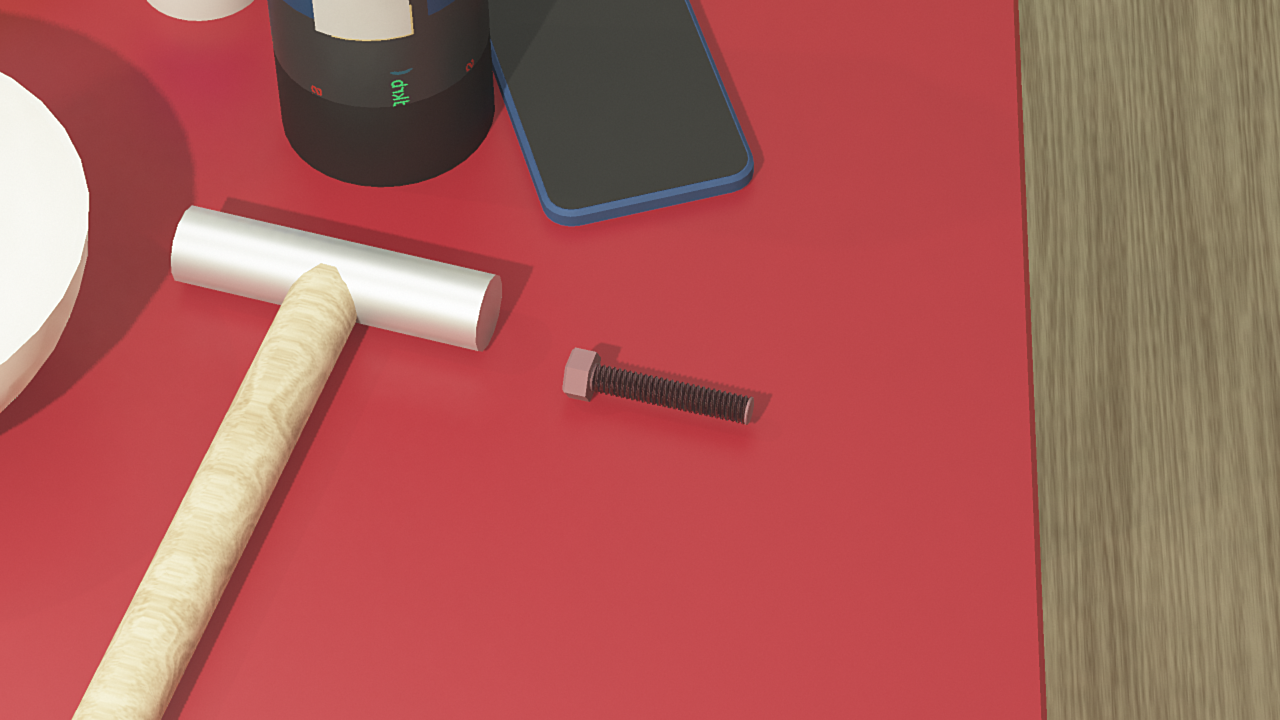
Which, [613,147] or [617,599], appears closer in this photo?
[617,599]

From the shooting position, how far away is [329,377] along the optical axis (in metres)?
1.48

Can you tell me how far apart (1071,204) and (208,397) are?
1386 millimetres

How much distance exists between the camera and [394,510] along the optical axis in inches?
56.54

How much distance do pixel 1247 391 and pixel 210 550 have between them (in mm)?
1381

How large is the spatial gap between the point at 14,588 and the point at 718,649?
9.04 inches

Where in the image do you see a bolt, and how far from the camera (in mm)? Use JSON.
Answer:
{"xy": [650, 389], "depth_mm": 1455}

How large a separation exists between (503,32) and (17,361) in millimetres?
256

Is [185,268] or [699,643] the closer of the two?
[699,643]

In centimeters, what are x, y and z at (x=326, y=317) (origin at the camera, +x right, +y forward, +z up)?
(-10.5, 146.1, 1.4)

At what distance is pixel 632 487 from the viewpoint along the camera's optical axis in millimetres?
1440

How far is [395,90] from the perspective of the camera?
1.50 meters

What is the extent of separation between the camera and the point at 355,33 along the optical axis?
1.48 metres

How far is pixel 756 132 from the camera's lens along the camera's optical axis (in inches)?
60.86

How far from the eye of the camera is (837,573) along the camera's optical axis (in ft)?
4.64

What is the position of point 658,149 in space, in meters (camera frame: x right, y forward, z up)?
(0.006, 1.530, 0.074)

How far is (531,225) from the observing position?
1519 mm
